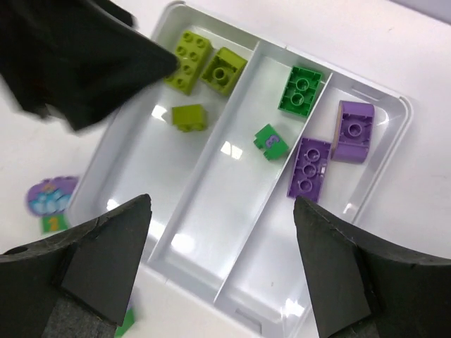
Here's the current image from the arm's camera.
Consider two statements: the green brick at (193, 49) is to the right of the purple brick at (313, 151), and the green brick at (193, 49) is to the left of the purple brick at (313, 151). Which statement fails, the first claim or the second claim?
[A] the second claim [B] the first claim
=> B
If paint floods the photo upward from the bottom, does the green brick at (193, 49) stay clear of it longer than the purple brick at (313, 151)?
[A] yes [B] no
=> A
